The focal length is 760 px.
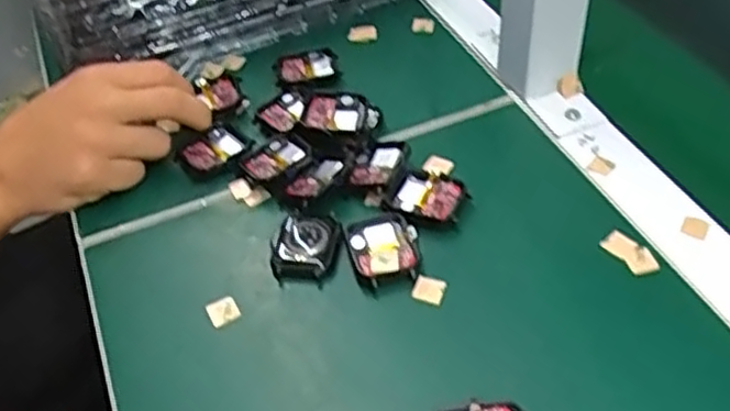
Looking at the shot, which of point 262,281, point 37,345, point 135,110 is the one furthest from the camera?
point 37,345

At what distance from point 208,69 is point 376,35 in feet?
0.434

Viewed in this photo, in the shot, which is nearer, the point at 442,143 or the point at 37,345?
the point at 442,143

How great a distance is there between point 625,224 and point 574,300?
0.207ft

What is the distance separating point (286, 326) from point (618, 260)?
186 mm

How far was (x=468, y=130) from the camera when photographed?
1.667 ft

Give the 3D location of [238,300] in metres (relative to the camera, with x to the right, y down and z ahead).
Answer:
(-0.071, 0.053, 0.424)

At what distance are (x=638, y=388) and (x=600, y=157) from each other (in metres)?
0.160

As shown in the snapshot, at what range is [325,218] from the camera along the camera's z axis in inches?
17.69

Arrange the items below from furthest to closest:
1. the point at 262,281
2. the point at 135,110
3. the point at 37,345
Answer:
1. the point at 37,345
2. the point at 135,110
3. the point at 262,281

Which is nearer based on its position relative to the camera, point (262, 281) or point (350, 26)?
point (262, 281)

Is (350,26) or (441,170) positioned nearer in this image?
(441,170)

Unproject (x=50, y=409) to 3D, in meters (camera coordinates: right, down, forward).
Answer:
(-0.248, 0.161, 0.601)

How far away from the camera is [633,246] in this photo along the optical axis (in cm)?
42.6

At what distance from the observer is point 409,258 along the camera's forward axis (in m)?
0.426

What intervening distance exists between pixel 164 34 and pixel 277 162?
0.145 meters

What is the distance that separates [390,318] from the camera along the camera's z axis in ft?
1.342

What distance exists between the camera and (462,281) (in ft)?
1.371

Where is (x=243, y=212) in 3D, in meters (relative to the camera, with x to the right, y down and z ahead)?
(-0.075, 0.004, 0.469)

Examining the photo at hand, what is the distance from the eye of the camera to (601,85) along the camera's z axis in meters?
0.519

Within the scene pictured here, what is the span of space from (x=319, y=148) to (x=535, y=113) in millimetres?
147

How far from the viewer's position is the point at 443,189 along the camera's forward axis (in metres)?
0.460

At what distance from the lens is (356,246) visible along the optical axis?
17.03 inches
